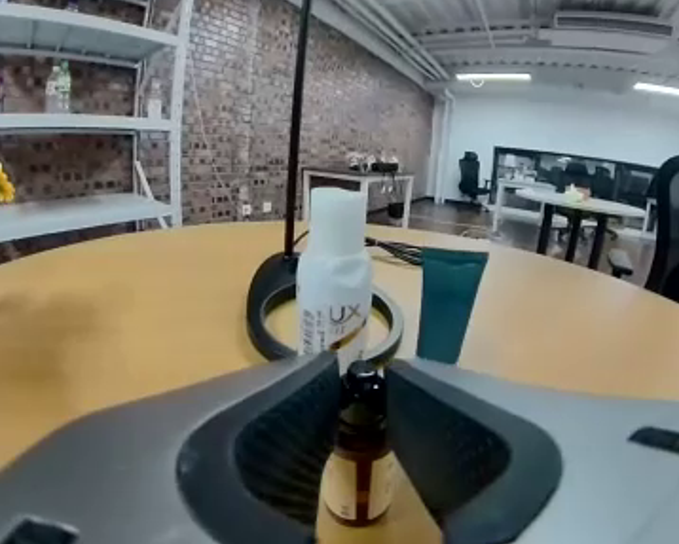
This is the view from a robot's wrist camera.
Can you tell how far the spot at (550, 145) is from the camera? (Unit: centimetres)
392.0 cm
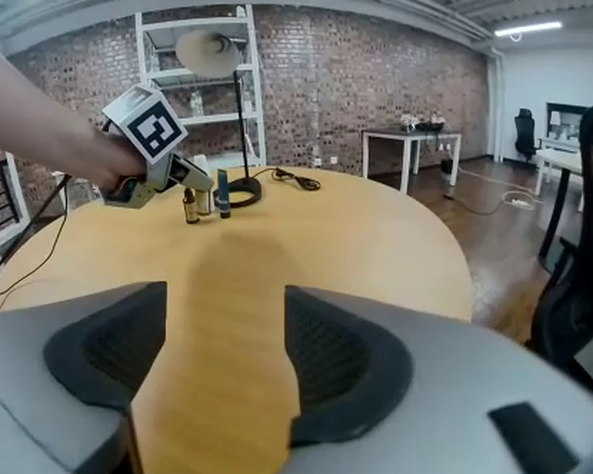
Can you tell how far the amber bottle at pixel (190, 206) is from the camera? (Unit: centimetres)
41.9 cm
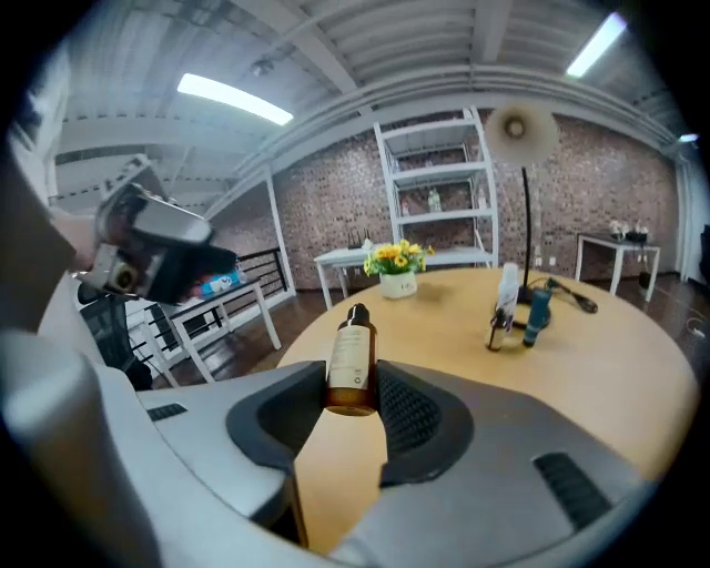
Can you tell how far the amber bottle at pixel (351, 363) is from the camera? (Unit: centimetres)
9.6 cm
